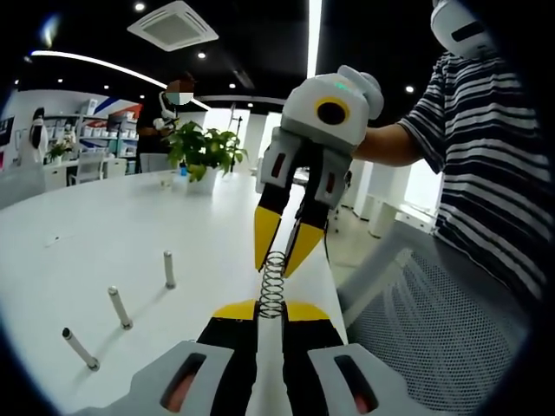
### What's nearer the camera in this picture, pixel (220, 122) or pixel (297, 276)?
Pixel (297, 276).

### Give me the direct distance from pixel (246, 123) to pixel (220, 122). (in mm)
868 mm.

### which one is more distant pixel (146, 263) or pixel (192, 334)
Pixel (146, 263).

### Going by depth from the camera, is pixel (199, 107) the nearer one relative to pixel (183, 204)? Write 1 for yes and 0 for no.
0

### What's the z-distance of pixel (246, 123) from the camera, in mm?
4974 mm.

